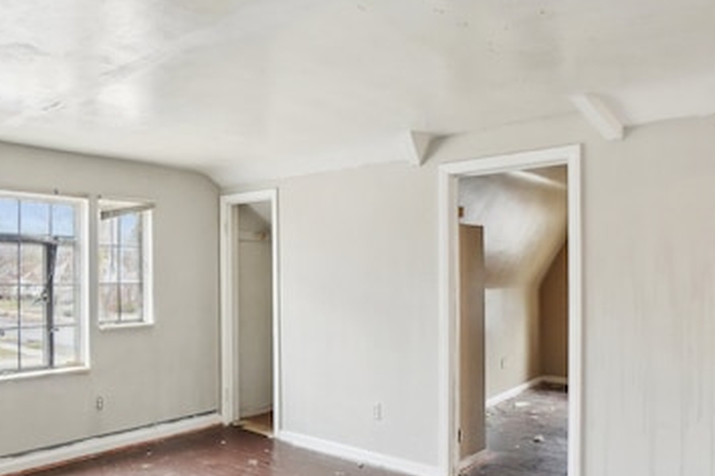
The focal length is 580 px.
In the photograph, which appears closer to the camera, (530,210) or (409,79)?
(409,79)

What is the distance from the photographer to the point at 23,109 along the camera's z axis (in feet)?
10.5

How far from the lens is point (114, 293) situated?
463cm

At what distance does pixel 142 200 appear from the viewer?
4774 mm

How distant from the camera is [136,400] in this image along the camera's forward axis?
4611 millimetres

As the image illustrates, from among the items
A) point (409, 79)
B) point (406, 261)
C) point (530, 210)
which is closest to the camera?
point (409, 79)

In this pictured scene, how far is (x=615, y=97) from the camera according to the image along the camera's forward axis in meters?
3.19

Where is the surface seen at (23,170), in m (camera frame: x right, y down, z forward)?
(-2.40, -0.48, 4.05)

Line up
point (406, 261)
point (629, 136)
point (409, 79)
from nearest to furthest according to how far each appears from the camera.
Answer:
point (409, 79)
point (629, 136)
point (406, 261)

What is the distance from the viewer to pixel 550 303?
7.72m

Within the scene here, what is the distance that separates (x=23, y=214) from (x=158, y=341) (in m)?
1.47

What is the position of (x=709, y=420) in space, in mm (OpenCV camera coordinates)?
(1803, 952, 3113)

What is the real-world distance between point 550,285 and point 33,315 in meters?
6.05

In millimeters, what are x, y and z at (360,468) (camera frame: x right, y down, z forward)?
(14, 1681, 4134)

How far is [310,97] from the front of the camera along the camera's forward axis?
10.3 ft

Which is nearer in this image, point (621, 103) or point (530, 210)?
point (621, 103)

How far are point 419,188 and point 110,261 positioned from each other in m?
2.55

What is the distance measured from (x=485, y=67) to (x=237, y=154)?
2.37 m

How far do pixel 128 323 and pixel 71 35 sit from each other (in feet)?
9.79

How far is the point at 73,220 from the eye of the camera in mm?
4413

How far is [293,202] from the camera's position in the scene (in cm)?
485

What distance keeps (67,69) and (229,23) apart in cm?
92

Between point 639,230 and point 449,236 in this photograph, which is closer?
point 639,230
